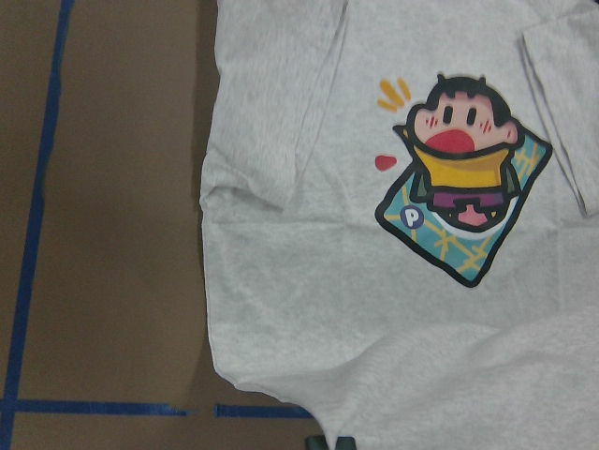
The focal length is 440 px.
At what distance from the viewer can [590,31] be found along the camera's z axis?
1.602ft

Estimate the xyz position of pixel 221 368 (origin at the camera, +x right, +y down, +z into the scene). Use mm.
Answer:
(-68, 121, 374)

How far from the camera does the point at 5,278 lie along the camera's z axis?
343mm

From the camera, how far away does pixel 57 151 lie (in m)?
0.355

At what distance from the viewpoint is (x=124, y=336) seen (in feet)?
1.195

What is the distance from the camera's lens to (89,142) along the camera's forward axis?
0.361 m

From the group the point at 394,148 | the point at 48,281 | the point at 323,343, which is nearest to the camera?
the point at 48,281

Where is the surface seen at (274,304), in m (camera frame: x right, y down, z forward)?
(-0.023, 0.069, 0.390)

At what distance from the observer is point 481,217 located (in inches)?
17.45

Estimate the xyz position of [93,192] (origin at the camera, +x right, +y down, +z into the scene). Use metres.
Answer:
(-0.172, -0.029, 0.361)

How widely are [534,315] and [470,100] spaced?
0.763 feet

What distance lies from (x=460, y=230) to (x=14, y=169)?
402 millimetres

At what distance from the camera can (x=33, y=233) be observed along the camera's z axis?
34.9 cm

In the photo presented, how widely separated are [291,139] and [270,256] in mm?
108

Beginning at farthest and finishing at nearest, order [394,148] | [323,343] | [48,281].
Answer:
[394,148] > [323,343] > [48,281]

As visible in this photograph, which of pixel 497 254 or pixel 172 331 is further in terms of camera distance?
pixel 497 254

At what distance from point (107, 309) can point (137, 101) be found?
0.177 metres

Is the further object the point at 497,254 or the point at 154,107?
the point at 497,254

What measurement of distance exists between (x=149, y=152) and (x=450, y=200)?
28.9 centimetres

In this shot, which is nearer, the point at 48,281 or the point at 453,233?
the point at 48,281

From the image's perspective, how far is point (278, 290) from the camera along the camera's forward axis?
392 millimetres

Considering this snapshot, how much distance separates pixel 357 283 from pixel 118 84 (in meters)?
0.273

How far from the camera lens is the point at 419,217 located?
16.81 inches
